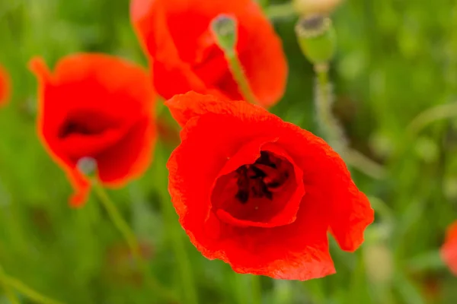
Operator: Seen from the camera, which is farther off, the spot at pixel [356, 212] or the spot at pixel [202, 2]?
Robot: the spot at pixel [202, 2]
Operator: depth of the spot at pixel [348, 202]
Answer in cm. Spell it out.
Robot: twenty-eight centimetres
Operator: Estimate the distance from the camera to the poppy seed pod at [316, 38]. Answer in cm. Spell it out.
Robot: thirty-one centimetres
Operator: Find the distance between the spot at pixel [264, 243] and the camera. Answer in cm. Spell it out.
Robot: twenty-nine centimetres
